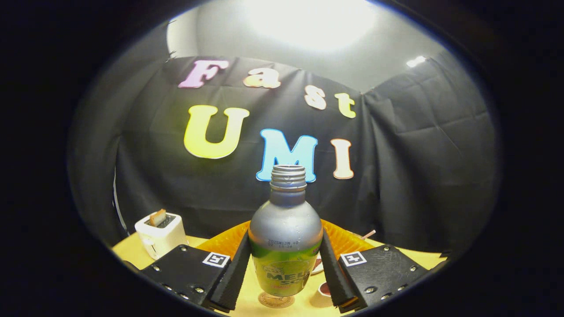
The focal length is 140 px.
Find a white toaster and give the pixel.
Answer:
(160,234)

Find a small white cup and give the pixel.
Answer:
(324, 292)

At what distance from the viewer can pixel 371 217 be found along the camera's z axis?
2.744 feet

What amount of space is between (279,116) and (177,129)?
1.749 ft

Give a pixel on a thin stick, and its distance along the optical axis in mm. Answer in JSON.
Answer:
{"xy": [368, 234], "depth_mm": 424}

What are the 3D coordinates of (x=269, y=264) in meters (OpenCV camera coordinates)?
(-0.014, 0.096, 0.092)

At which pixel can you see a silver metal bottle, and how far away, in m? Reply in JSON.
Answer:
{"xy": [285, 237], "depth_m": 0.088}

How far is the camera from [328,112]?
0.91 metres

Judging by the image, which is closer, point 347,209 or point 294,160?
point 294,160

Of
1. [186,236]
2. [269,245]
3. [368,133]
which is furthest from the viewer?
[368,133]

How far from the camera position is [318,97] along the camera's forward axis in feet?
2.93

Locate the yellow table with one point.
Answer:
(246,293)

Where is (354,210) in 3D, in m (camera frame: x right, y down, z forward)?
(0.474, 0.368, 0.877)

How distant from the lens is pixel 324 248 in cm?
9.6

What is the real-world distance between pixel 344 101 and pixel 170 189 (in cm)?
133.9

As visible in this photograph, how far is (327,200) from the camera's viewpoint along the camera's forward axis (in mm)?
798

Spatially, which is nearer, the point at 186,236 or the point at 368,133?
the point at 186,236

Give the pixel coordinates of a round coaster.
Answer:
(276, 301)

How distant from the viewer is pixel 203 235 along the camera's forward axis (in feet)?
1.69

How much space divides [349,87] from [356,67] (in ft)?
1.24

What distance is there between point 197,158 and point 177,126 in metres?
0.22

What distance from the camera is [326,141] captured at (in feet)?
2.78

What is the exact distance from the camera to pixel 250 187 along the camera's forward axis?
629 millimetres
